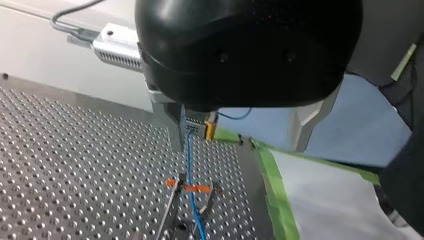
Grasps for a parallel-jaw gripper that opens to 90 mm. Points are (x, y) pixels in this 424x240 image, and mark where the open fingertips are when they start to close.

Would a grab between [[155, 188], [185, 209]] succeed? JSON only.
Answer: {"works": false, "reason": "finger_hits_object"}

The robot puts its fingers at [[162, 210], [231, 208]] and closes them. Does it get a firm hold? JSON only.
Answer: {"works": true}

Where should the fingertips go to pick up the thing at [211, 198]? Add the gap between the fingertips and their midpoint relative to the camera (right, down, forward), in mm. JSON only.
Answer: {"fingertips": [[193, 198], [220, 216]], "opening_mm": 29, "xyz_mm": [-8, 70, 275]}

